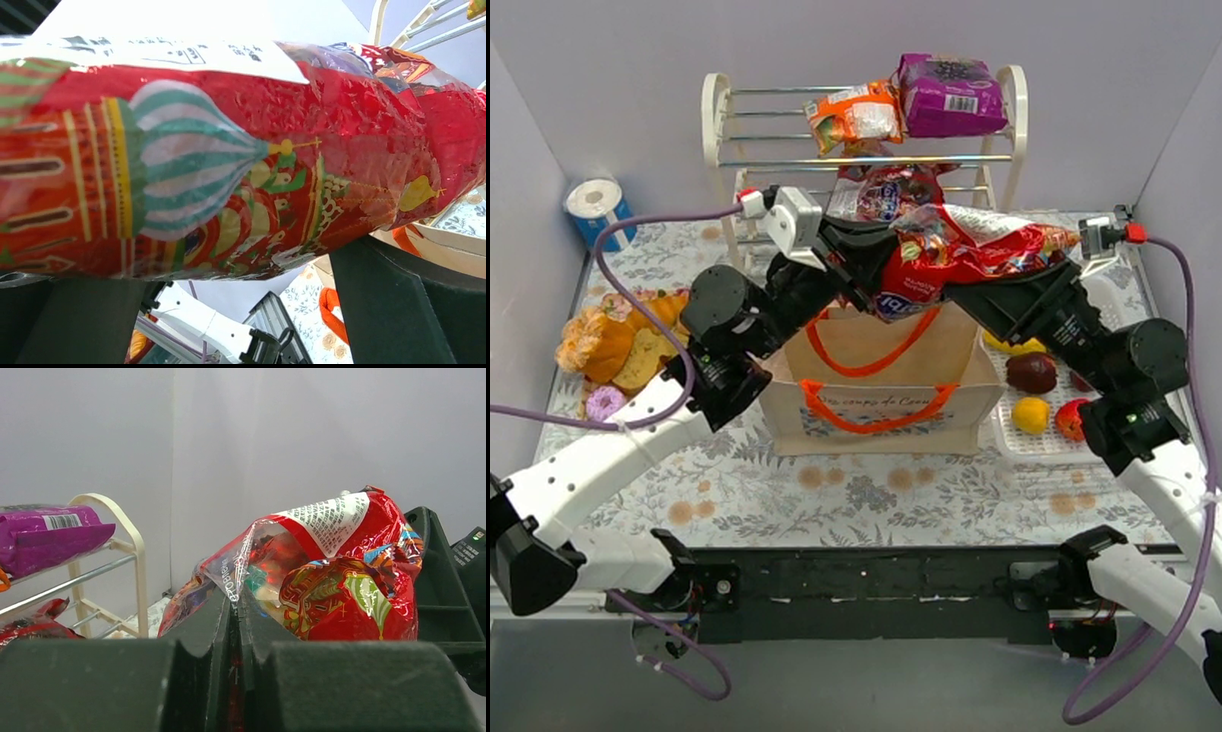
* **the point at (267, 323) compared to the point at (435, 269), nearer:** The point at (435, 269).
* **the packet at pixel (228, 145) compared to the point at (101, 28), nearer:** The packet at pixel (228, 145).
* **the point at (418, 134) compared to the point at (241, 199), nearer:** The point at (241, 199).
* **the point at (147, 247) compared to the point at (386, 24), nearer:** The point at (147, 247).
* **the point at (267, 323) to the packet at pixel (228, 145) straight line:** 852 mm.
